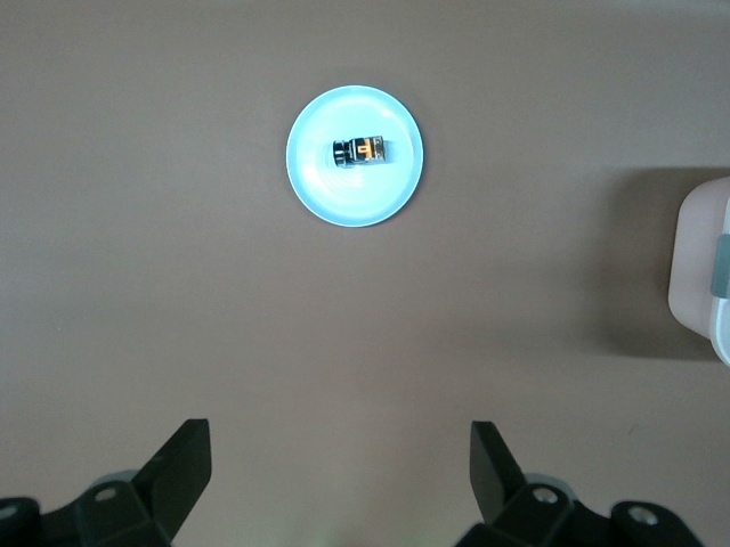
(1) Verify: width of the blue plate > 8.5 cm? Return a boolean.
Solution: true
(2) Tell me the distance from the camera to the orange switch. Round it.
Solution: 57 cm
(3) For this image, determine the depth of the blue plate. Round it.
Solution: 62 cm
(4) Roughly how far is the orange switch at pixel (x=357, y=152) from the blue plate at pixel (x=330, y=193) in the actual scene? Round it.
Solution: 7 cm
